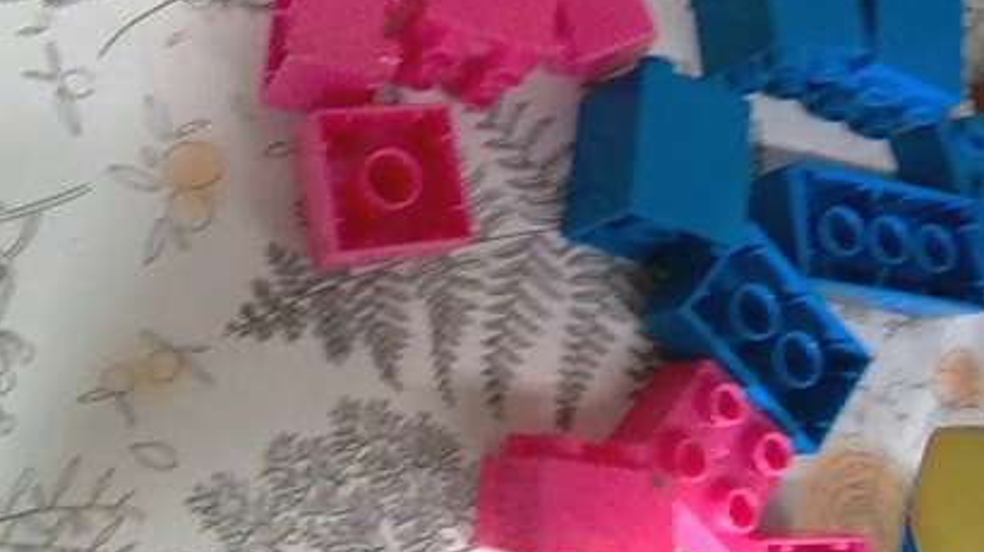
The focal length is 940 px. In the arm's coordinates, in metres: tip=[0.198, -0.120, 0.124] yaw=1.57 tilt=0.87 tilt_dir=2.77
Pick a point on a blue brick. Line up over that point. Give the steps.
Blue brick: pixel (884, 243)
Where the gripper would land: (234, 480)
Offset right in the picture ≈ 0.169 m
Offset up in the picture ≈ 0.058 m
Picture right, in the arm's axes = (cos(yaw), sin(yaw)) = (cos(1.57), sin(1.57)) = (0.001, 1.000)
Picture up, in the arm's axes = (-sin(yaw), cos(yaw)) = (-1.000, 0.001)
Move = offset right × picture right + offset up × picture up = 0.169 × (0.001, 1.000) + 0.058 × (-1.000, 0.001) = (-0.058, 0.169) m
Target = tip + move = (0.198, -0.120) + (-0.058, 0.169) = (0.140, 0.049) m
Distance to move = √((-0.058)² + 0.169²) = 0.179 m
Lined up before moving (within 0.02 m)? 0.179 ≥ 0.02, so no
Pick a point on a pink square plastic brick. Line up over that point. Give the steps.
Pink square plastic brick: pixel (382, 183)
Where the gripper would land: (234, 480)
Offset right in the picture ≈ 0.025 m
Offset up in the picture ≈ 0.061 m
Picture right, in the arm's axes = (cos(yaw), sin(yaw)) = (cos(1.57), sin(1.57)) = (0.001, 1.000)
Picture up, in the arm's axes = (-sin(yaw), cos(yaw)) = (-1.000, 0.001)
Move = offset right × picture right + offset up × picture up = 0.025 × (0.001, 1.000) + 0.061 × (-1.000, 0.001) = (-0.061, 0.025) m
Target = tip + move = (0.198, -0.120) + (-0.061, 0.025) = (0.137, -0.095) m
Distance to move = √((-0.061)² + 0.025²) = 0.066 m
Lined up before moving (within 0.02 m)? 0.066 ≥ 0.02, so no
